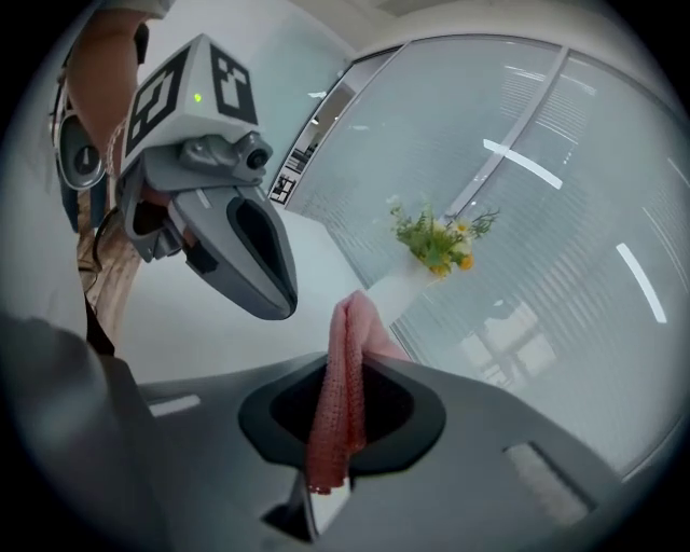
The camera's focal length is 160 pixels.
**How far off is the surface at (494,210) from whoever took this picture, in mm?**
358

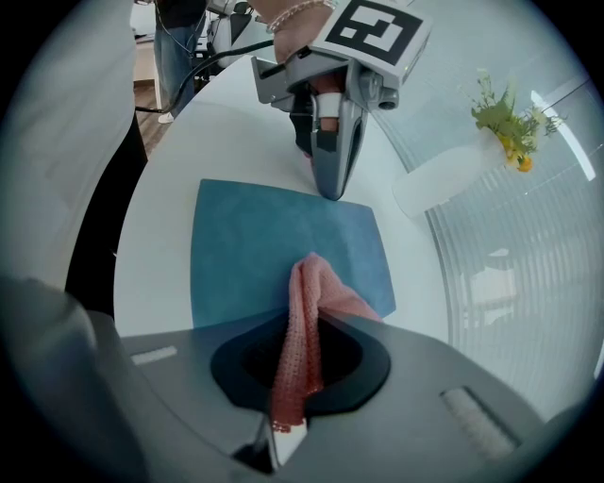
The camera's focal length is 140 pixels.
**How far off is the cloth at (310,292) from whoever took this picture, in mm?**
107

